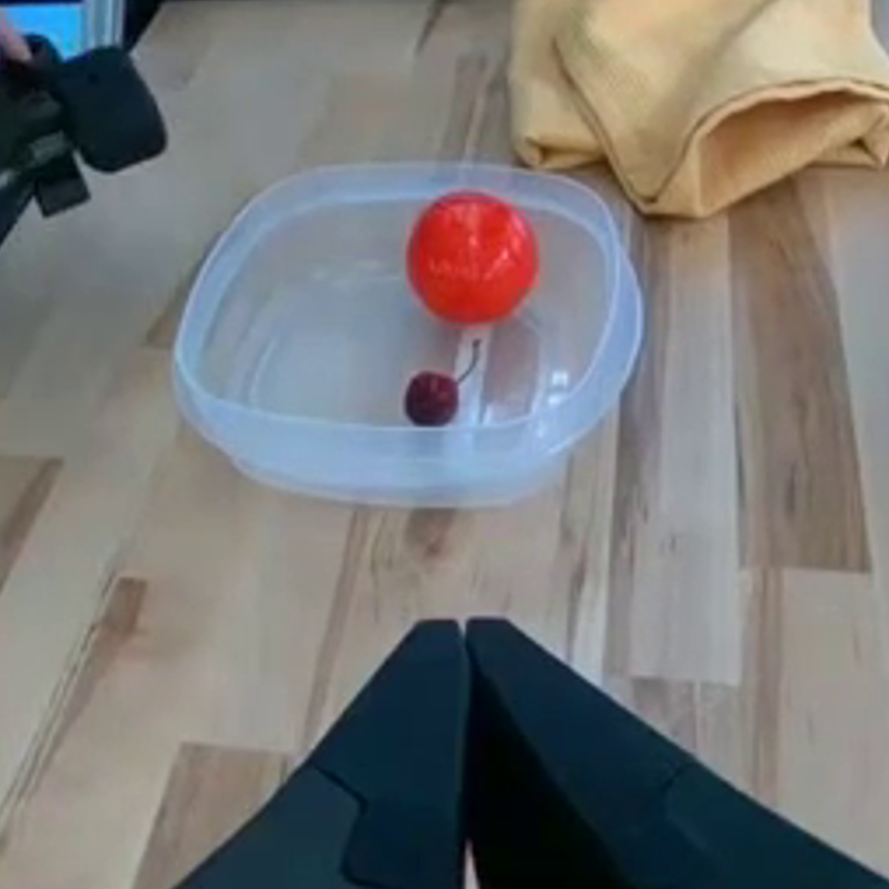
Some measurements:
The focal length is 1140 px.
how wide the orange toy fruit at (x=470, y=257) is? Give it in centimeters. around 5.2 centimeters
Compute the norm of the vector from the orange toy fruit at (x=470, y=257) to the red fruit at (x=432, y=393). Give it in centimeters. around 5.9 centimeters
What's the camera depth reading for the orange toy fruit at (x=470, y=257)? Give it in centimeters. around 46.1 centimeters
